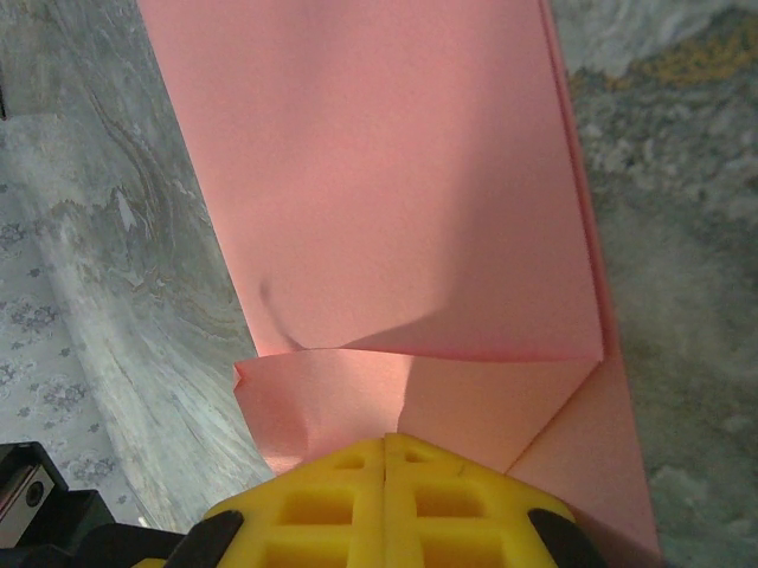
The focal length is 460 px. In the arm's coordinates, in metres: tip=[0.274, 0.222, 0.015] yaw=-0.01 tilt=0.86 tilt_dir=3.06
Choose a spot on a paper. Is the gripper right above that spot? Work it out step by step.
Paper: pixel (383, 148)
Spot straight below the gripper: (395, 453)
Gap right in the picture ≈ -0.001 m
Gap up in the picture ≈ 0.060 m
Picture right, in the arm's axes = (cos(yaw), sin(yaw)) = (cos(-0.01), sin(-0.01)) = (1.000, -0.010)
Picture up, in the arm's axes = (-sin(yaw), cos(yaw)) = (0.010, 1.000)
Move = gap right × picture right + gap up × picture up = -0.001 × (1.000, -0.010) + 0.060 × (0.010, 1.000) = (0.000, 0.060) m
Goal = tip + move = (0.274, 0.222) + (0.000, 0.060) = (0.274, 0.282) m
Length of the move = √(0.000² + 0.060²) = 0.060 m
Lined up (within 0.02 m)? 0.060 ≥ 0.02, so no
